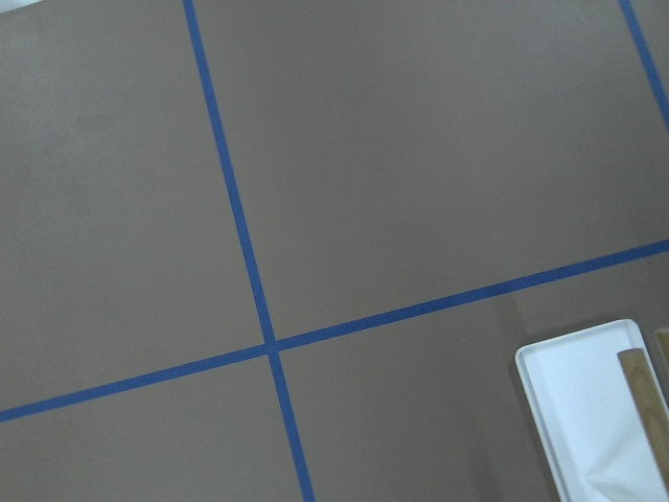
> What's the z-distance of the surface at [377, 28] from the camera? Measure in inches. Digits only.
18
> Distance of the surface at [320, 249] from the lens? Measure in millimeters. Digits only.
445
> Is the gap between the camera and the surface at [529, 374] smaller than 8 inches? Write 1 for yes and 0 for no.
0
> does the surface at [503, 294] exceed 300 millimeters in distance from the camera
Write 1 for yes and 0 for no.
1
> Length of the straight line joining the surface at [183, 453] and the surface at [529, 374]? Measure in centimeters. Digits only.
31
